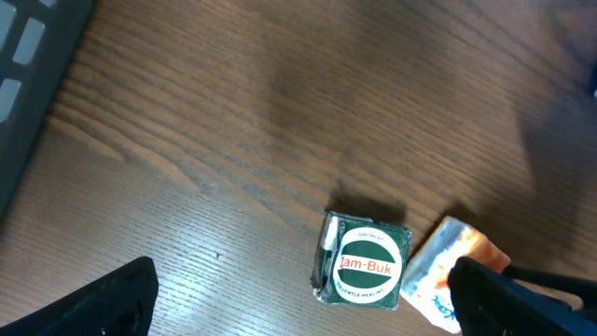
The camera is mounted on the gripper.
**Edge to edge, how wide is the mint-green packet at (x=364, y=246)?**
64mm

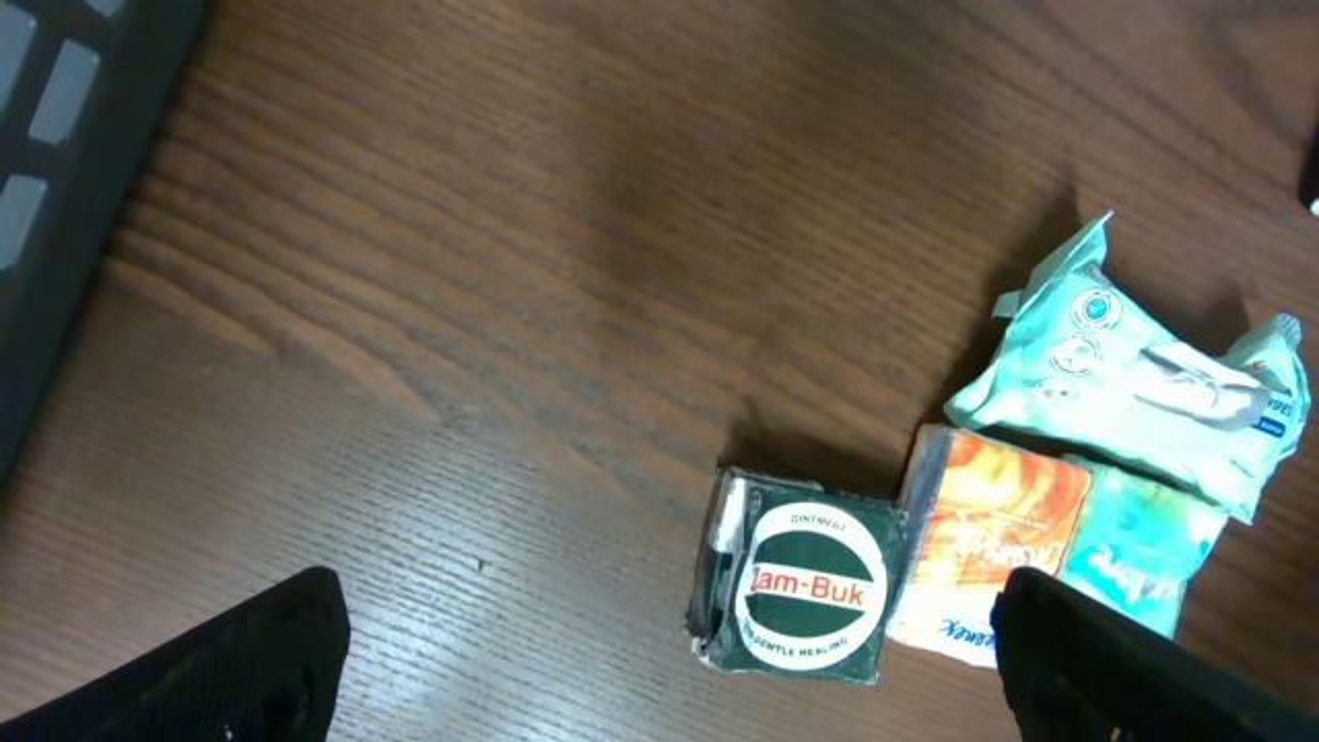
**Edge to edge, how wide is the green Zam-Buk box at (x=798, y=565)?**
63mm

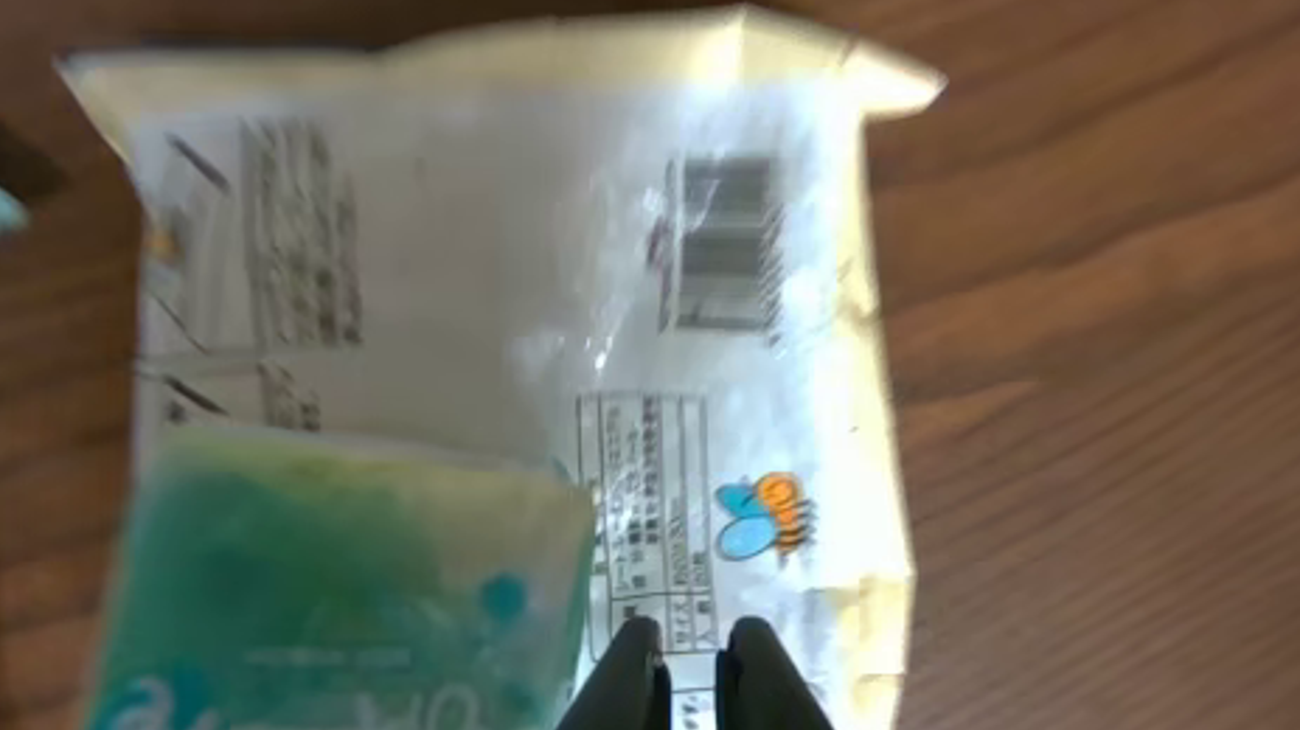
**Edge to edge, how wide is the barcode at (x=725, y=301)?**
13mm

